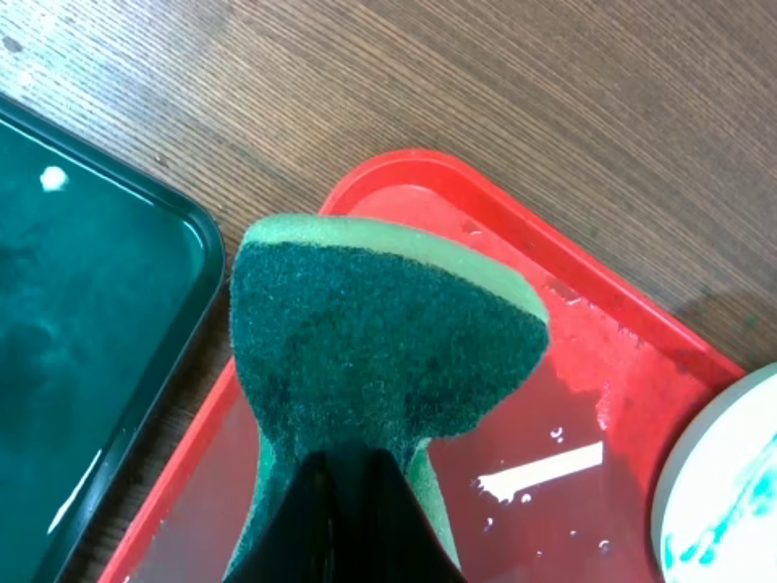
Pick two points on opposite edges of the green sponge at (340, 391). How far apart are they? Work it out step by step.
Actual span ≈ 5.0 cm
Endpoints: (244, 391), (508, 393)
Apparent span = √((508 − 244)² + (393 − 391)²) = 264 px
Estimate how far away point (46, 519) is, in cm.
22.5
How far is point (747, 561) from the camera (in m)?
0.316
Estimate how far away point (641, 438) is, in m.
0.296
